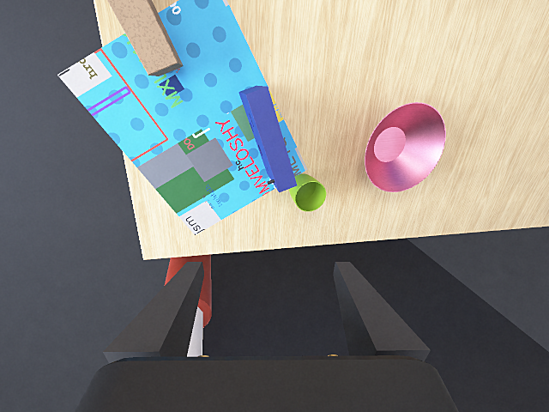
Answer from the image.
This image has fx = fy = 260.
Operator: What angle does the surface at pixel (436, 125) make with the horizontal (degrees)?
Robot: 51
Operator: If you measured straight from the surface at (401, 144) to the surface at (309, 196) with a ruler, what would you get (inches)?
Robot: 7
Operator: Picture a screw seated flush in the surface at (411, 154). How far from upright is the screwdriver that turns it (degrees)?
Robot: 42
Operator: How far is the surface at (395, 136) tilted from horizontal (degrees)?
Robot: 0
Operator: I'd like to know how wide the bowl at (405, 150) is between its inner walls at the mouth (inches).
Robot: 5
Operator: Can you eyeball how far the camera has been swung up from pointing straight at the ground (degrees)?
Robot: 28
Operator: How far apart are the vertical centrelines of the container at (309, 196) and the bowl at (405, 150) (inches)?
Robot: 6
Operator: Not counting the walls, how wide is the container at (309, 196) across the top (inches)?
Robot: 2
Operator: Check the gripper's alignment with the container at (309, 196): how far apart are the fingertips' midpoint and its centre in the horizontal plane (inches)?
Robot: 5
